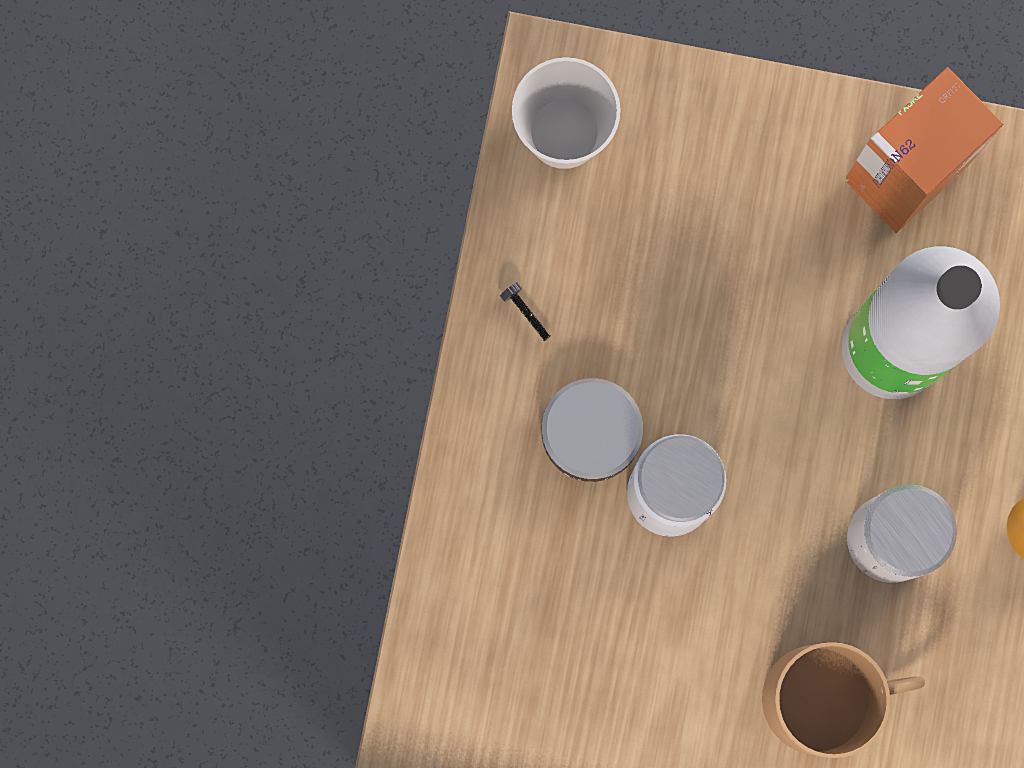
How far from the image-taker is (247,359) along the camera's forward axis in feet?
9.491

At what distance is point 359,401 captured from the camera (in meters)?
2.886

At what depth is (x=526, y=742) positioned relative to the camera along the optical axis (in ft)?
6.432

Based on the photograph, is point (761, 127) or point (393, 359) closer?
point (761, 127)

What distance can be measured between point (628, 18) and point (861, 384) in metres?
1.075

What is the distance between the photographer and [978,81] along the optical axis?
2935mm

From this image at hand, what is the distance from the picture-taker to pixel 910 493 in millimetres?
1876

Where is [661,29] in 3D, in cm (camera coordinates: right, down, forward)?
(18.8, -44.5, 294.6)

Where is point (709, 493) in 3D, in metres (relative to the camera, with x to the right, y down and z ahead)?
(0.155, 0.086, 1.840)

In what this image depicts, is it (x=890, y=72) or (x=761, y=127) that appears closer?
(x=761, y=127)

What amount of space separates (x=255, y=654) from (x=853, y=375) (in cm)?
110.0

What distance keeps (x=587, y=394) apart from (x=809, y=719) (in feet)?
1.078

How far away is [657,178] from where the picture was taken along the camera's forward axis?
79.64 inches

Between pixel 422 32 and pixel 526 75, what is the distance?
1.018 meters

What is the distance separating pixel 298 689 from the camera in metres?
2.840

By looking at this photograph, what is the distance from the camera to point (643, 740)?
6.431 ft

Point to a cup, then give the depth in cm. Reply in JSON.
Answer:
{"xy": [566, 111], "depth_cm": 202.7}

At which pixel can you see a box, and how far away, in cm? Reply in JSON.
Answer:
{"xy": [922, 149], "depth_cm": 186.7}
